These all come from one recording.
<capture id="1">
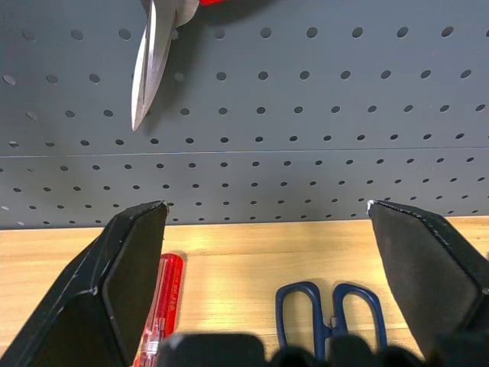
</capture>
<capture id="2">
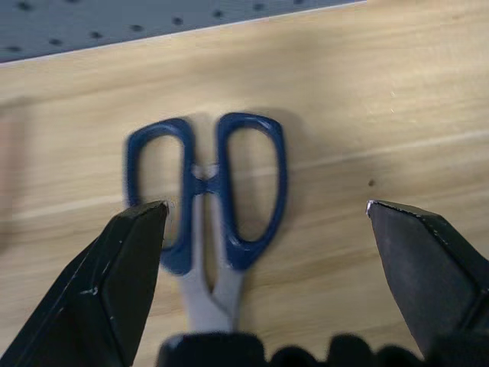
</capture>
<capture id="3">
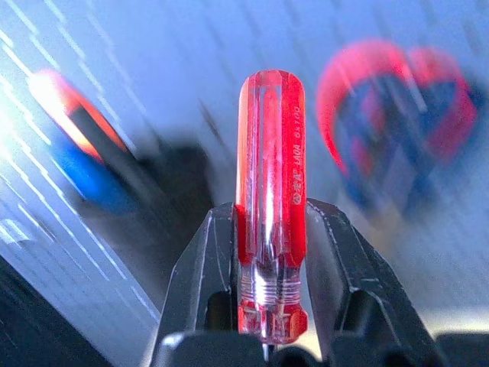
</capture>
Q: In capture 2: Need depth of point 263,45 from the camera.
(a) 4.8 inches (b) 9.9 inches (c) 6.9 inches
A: c
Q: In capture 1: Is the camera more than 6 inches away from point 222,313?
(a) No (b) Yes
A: b
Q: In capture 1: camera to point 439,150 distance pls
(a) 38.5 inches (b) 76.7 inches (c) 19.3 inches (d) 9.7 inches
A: d
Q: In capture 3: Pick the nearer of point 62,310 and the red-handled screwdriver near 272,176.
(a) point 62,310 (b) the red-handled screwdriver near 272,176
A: b
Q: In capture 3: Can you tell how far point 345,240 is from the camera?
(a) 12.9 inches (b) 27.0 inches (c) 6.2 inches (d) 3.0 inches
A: d
